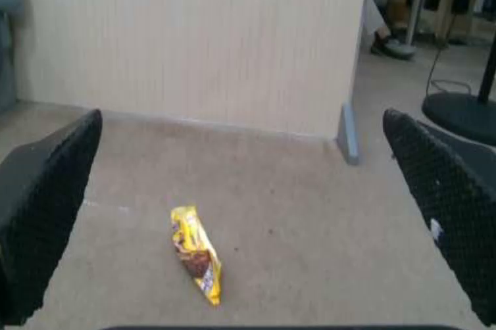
Input: What's the minimum gripper opening that fits around the wrapper?
Output: about 69 millimetres
